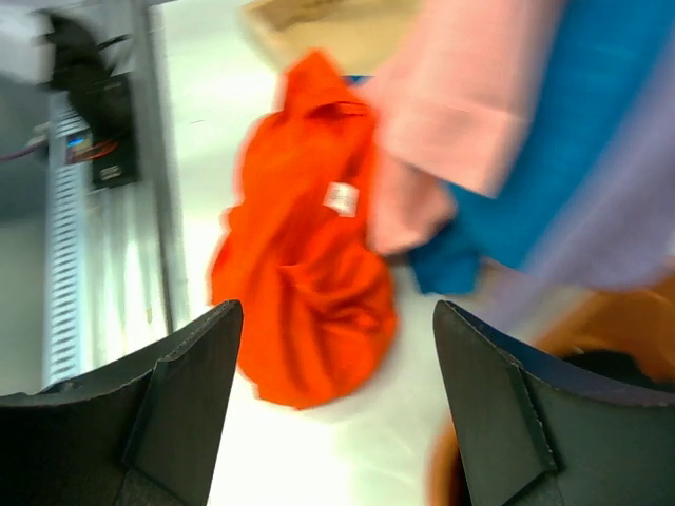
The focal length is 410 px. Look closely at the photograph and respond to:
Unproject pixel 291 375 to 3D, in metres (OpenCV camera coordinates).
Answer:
(-0.045, 0.108, 0.375)

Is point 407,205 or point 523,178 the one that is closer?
point 523,178

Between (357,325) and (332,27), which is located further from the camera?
(332,27)

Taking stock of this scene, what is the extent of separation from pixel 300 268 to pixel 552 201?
264mm

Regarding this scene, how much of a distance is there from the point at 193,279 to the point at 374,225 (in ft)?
0.737

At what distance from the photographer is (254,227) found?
39.9 centimetres

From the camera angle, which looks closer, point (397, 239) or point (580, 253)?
point (580, 253)

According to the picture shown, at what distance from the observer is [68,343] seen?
455 mm

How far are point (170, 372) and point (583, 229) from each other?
13.4 cm

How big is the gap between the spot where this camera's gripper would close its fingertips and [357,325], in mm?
265

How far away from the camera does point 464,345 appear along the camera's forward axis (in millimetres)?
116

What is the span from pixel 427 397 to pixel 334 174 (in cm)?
24.2

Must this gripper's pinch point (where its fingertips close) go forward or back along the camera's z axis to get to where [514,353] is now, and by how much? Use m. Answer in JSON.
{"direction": "back", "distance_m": 0.055}

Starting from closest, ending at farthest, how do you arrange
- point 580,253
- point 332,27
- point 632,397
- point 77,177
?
point 632,397, point 580,253, point 77,177, point 332,27

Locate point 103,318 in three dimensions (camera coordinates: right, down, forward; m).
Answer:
(-0.270, 0.070, 0.465)

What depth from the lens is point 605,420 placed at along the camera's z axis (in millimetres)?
54

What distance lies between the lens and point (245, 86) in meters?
0.604

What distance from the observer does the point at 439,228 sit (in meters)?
0.369

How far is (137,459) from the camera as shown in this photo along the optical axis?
2.94 inches

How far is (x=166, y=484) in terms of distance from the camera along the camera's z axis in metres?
0.087

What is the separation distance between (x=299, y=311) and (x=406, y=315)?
126 mm

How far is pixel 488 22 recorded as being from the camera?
0.124 metres

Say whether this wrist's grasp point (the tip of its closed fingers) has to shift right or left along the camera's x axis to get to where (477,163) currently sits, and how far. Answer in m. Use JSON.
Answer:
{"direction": "right", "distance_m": 0.050}

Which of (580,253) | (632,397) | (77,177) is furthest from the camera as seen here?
(77,177)

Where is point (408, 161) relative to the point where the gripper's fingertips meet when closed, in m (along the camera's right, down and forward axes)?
(0.028, -0.057, 0.015)

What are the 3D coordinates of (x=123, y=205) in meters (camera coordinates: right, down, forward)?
(-0.280, -0.068, 0.529)

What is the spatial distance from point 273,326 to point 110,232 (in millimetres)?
281
